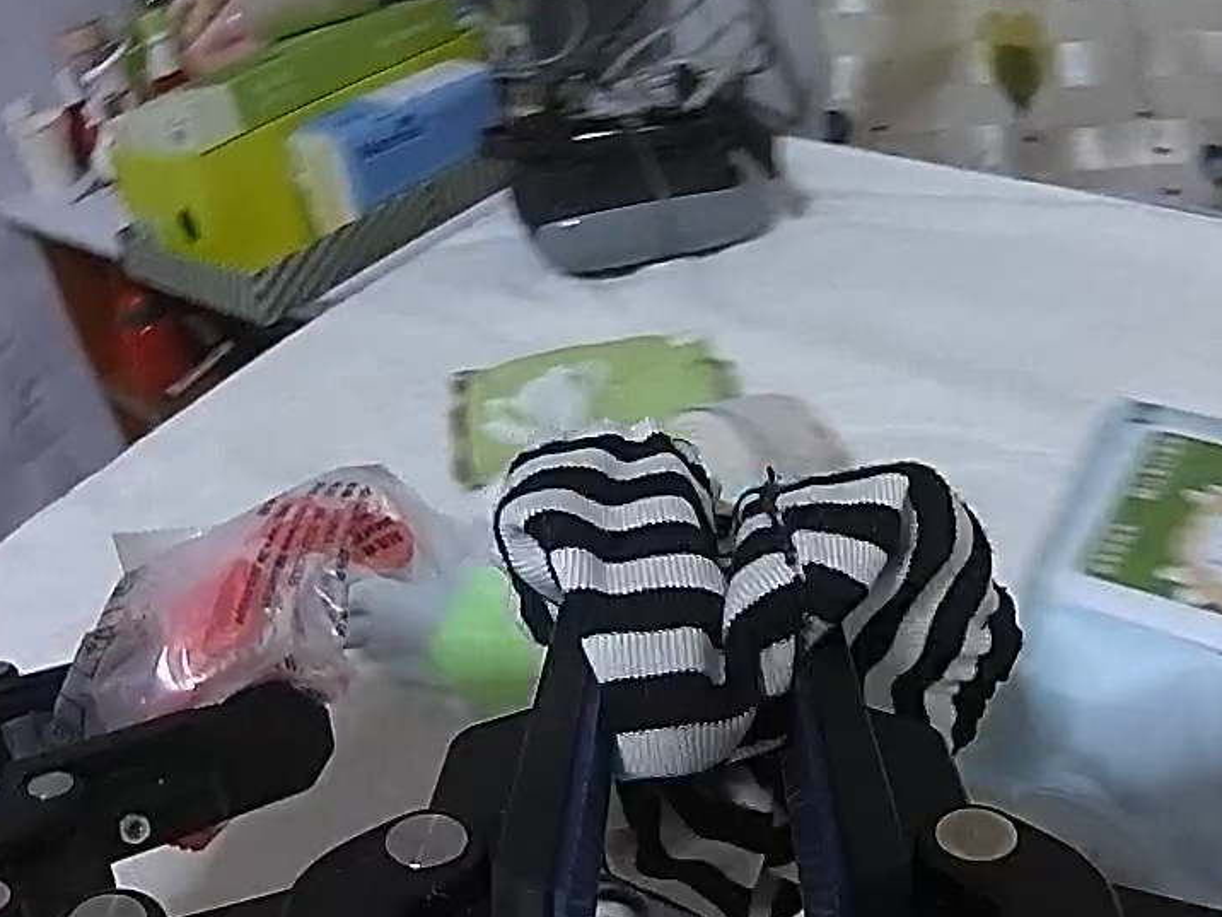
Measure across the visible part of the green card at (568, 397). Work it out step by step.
True span ~ 11.3 cm
Endpoints: (449, 438), (714, 349)
Span in the image = sqrt((714 - 449)**2 + (438 - 349)**2) = 280 px
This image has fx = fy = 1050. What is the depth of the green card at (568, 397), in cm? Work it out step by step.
Depth = focal length * true span / span in the image = 1050 * 11.3 / 280 = 42.4 cm
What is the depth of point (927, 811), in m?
0.086
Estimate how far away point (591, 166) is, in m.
0.558
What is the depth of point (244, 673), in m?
0.143
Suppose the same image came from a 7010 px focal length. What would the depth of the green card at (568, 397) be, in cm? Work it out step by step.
Depth = focal length * true span / span in the image = 7010 * 11.3 / 280 = 282.9 cm
